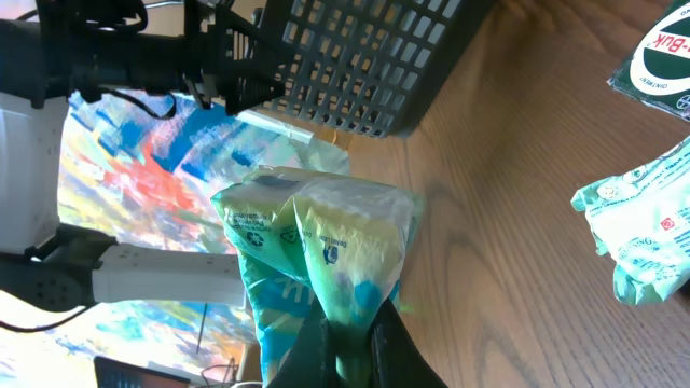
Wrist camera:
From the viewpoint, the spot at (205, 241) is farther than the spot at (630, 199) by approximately 1.027 m.
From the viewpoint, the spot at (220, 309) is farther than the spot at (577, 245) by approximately 1.290 m.
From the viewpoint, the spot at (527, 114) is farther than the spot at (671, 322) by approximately 0.149 m.
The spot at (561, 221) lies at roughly 0.259 m from the camera.
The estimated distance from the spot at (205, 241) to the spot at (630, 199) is 1.216 m.
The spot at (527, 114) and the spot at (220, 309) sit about 1.515 m from each other.
